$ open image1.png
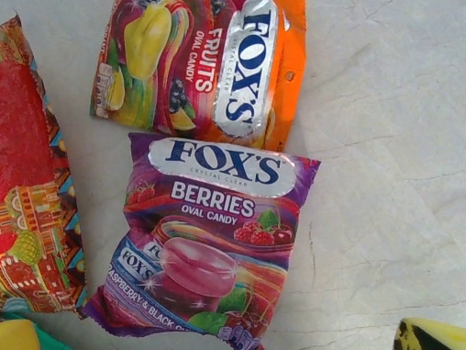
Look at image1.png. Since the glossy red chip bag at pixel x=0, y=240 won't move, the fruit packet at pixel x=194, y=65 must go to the left in the image to meet it.
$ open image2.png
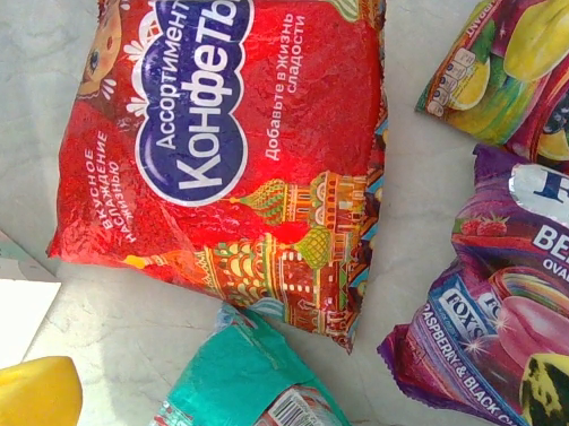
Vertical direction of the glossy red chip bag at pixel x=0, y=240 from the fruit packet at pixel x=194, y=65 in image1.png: down
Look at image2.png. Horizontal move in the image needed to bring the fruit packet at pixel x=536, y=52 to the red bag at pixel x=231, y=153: left.
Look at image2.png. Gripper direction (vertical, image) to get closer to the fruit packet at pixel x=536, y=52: up.
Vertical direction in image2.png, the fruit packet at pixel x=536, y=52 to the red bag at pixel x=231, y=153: down.
